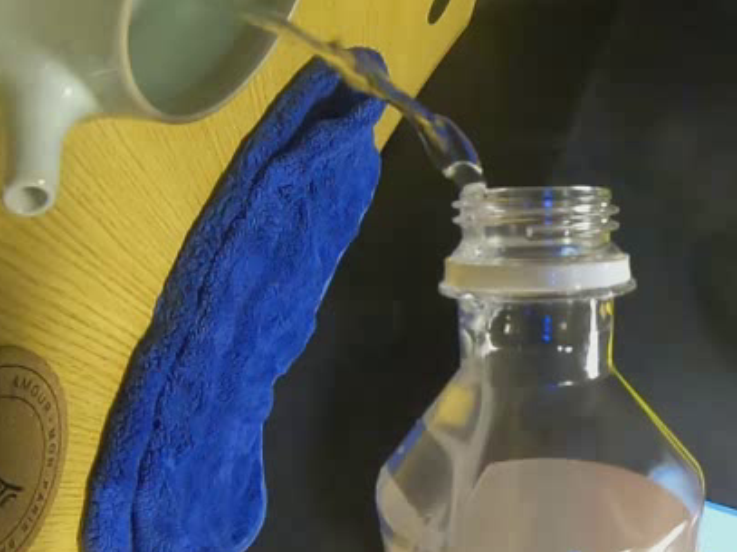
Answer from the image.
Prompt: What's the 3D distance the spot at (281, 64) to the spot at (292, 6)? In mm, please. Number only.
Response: 177

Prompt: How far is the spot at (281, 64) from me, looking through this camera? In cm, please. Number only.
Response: 30

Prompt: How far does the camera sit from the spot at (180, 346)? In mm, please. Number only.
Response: 269

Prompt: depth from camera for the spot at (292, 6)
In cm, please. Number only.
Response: 13

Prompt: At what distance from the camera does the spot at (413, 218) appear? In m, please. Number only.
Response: 0.57

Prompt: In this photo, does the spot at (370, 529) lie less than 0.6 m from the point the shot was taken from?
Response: Yep.

